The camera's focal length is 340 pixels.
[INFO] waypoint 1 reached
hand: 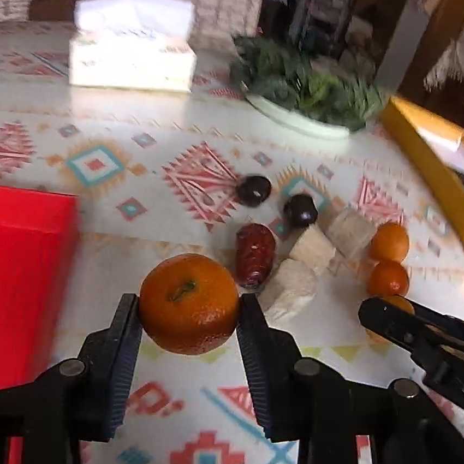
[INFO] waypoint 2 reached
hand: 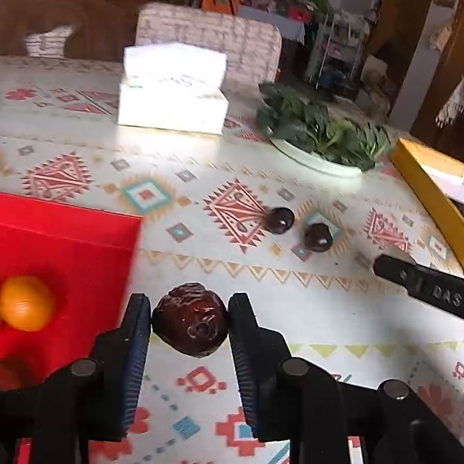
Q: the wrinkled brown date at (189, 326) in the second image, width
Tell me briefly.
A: Looks like 2.7 centimetres.
